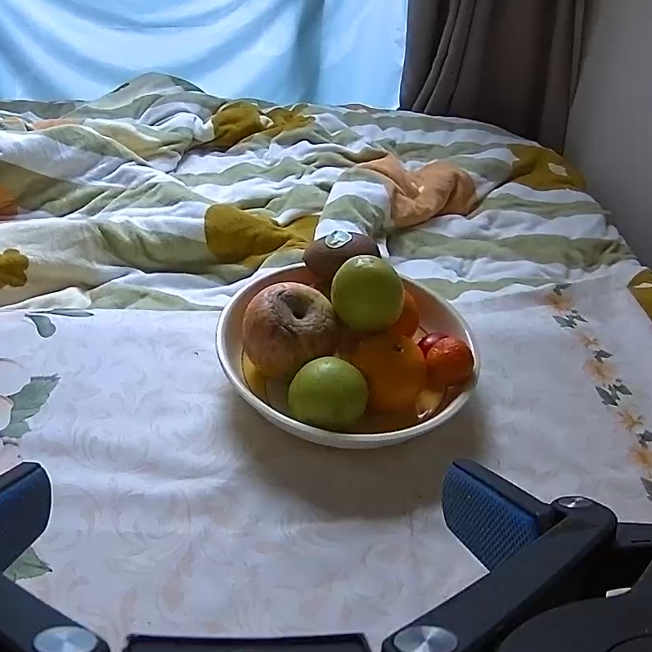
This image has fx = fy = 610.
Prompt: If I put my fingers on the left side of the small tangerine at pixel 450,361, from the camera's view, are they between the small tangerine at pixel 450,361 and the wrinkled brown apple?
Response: yes

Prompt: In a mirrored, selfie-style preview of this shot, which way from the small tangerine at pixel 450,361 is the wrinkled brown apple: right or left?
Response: right

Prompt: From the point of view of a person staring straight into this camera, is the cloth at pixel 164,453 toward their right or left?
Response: right

